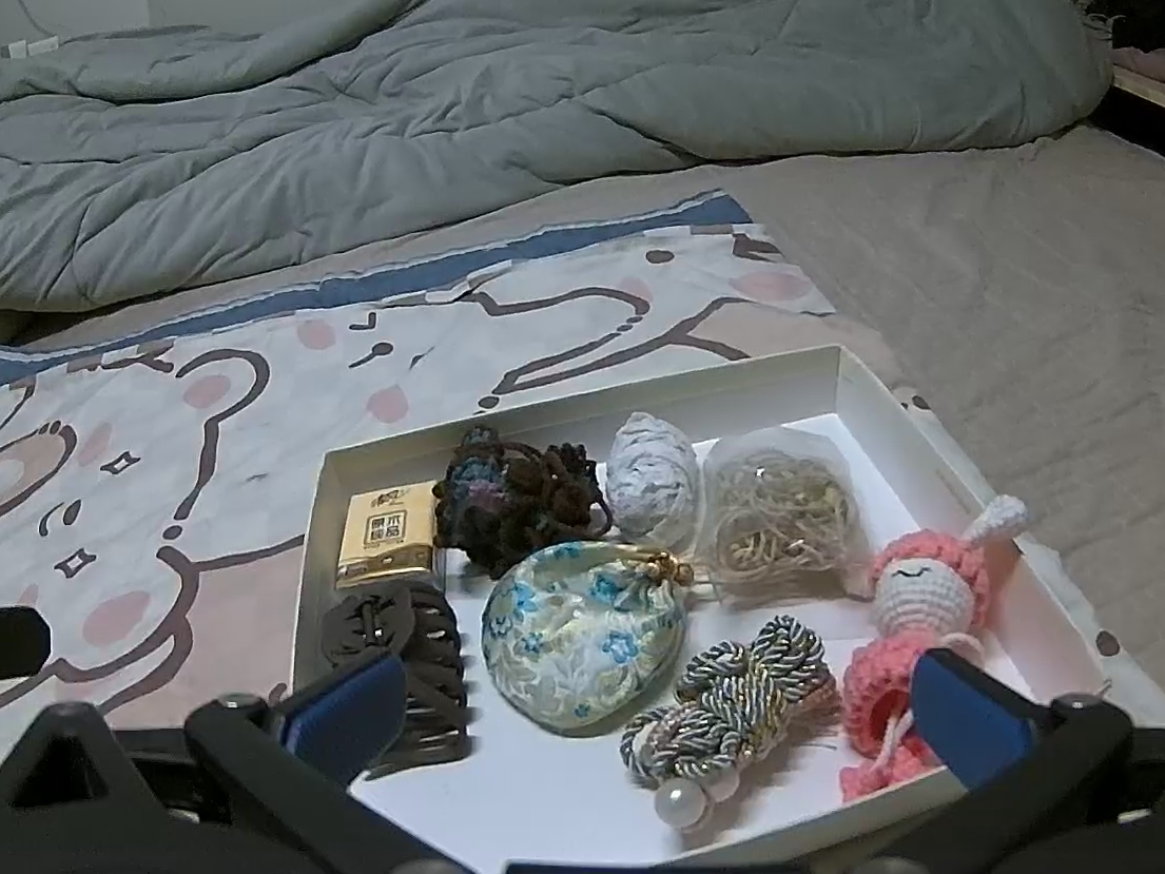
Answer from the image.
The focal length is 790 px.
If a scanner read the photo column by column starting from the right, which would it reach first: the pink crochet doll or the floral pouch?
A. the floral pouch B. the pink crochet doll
B.
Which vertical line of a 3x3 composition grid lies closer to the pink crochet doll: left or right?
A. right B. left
A.
